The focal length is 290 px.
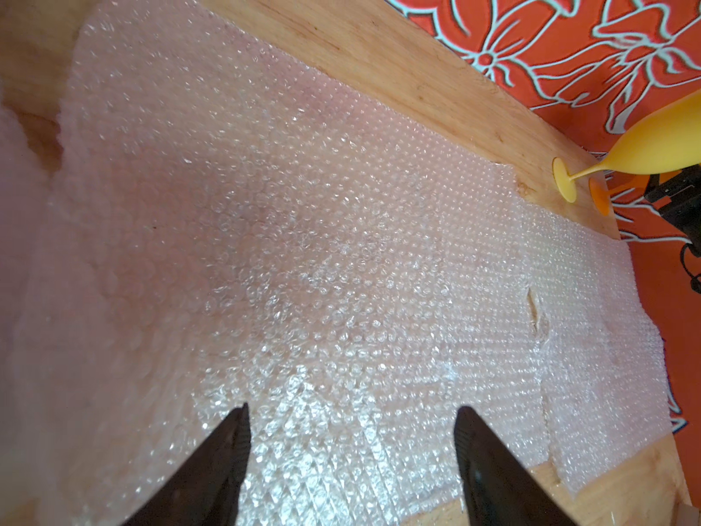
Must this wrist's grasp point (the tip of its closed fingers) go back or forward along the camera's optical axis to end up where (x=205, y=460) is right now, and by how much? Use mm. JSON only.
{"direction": "back", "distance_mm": 24}

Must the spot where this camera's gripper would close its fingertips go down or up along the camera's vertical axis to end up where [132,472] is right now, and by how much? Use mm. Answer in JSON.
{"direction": "down", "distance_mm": 38}

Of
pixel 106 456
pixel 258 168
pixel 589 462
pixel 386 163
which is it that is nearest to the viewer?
pixel 106 456

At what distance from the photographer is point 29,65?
0.14 m

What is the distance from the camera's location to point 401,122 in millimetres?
287

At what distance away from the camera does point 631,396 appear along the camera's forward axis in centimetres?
43.7

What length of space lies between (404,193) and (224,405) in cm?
20.5

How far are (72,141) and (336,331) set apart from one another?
171mm

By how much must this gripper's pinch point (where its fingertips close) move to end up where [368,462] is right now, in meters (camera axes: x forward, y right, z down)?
(0.096, 0.011, 0.072)

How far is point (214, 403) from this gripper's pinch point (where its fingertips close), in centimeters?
9.3

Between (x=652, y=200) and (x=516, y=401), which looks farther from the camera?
(x=652, y=200)

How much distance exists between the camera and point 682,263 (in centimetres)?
55.8

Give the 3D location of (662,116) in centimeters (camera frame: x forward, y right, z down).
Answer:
(36.5, 39.6, -17.4)

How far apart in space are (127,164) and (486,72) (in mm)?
502

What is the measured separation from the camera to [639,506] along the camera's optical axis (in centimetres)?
37.9

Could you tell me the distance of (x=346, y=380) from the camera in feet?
0.64

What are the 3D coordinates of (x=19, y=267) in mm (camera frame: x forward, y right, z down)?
(126, -141, 1)

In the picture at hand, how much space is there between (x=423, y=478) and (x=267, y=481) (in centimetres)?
11.5

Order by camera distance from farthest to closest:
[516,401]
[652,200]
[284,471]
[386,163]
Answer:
1. [652,200]
2. [516,401]
3. [386,163]
4. [284,471]

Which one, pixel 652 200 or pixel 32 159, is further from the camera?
pixel 652 200

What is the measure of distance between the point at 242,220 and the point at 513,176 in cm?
34.4

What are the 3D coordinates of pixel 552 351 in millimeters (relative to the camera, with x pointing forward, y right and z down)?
(343, 235, 96)

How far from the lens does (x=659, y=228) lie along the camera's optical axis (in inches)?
23.66

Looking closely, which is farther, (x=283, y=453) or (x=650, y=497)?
(x=650, y=497)

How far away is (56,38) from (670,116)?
59.1cm

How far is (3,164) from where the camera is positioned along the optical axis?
130mm

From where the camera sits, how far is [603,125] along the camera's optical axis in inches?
22.29
